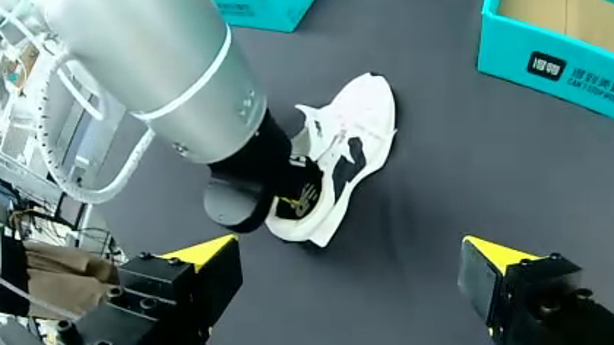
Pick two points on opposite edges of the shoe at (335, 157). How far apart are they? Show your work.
Actual size ≈ 26.4 cm
Edge pixels: (313, 241), (357, 78)
Apparent size = √((357 - 313)² + (241 - 78)²) = 169 px
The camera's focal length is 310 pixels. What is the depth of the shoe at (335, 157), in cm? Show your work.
Distance from the camera = focal length · actual size / apparent size = 310 · 26.4 / 169 = 48.4 cm
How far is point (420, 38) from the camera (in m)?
0.548
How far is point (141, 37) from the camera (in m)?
0.136
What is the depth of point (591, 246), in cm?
32.8
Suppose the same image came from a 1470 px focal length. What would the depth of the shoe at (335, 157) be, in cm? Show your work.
Distance from the camera = focal length · actual size / apparent size = 1470 · 26.4 / 169 = 229.6 cm
